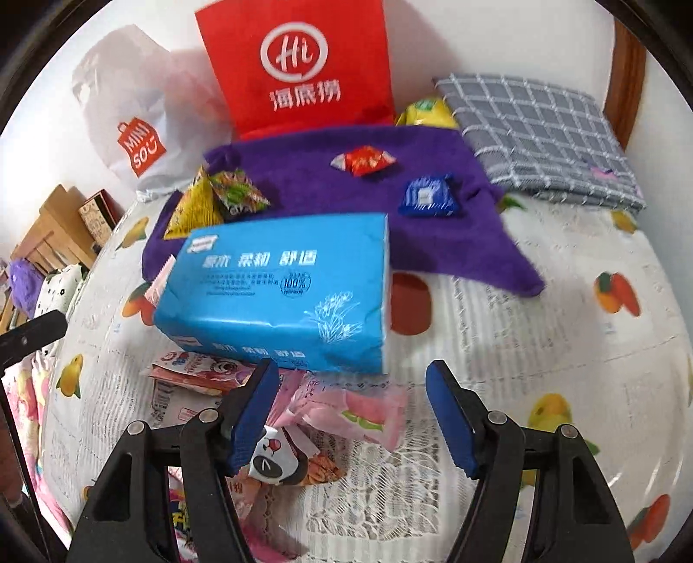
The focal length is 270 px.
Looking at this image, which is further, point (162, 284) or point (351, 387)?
point (162, 284)

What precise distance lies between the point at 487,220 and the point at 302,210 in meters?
0.176

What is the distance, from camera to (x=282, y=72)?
238mm

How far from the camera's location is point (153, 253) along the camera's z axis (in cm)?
22.5

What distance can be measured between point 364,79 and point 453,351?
1.040ft

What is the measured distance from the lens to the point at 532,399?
5.49 inches

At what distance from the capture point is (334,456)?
0.459 ft

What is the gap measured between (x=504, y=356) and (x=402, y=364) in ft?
0.240

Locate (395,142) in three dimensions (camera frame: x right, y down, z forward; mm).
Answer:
(55, -195, 299)

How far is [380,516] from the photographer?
4.47 inches

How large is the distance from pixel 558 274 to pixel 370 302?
18.6 centimetres

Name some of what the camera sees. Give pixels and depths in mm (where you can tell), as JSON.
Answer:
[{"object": "blue tissue pack", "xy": [276, 295], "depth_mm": 137}, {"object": "pink crinkly snack packet", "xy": [367, 415]}, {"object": "fruit-printed bedspread", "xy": [563, 328], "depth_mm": 160}]

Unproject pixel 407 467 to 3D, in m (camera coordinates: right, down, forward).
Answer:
(0.032, 0.101, 0.131)

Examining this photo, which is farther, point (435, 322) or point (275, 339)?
point (435, 322)

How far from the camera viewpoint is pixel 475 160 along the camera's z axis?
0.232 m

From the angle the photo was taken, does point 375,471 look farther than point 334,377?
No

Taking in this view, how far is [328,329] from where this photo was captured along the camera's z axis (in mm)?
126

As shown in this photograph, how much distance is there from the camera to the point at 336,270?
14.0 cm
